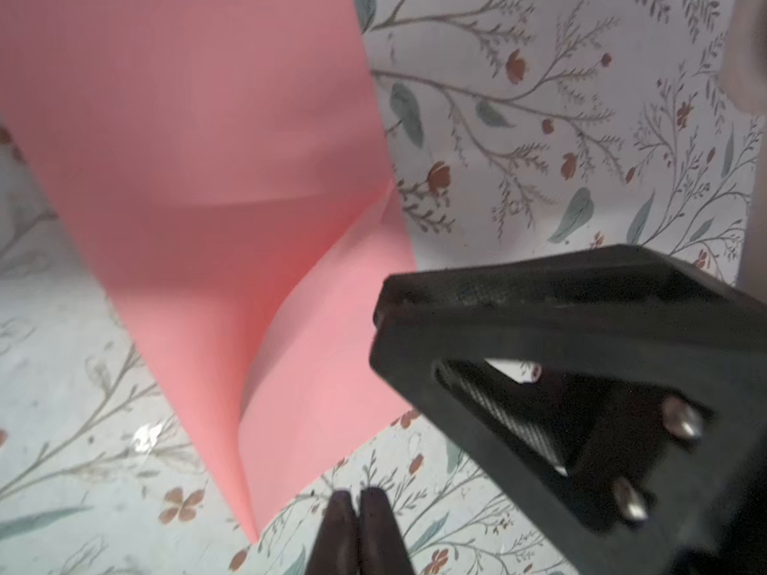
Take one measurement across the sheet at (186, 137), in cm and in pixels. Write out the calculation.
Physical span ≈ 9.9 cm
Opposite edges: (58, 214), (360, 35)
Span in the image = √((360 - 58)² + (214 - 35)²) = 351 px
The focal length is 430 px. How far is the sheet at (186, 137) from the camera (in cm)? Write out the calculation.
Depth = focal length × physical span / span in the image = 430 × 9.9 / 351 = 12.1 cm
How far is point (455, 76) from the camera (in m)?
0.16
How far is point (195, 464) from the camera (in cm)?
14.6
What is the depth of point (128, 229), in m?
0.12
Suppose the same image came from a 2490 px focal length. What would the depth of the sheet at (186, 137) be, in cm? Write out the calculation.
Depth = focal length × physical span / span in the image = 2490 × 9.9 / 351 = 70.2 cm
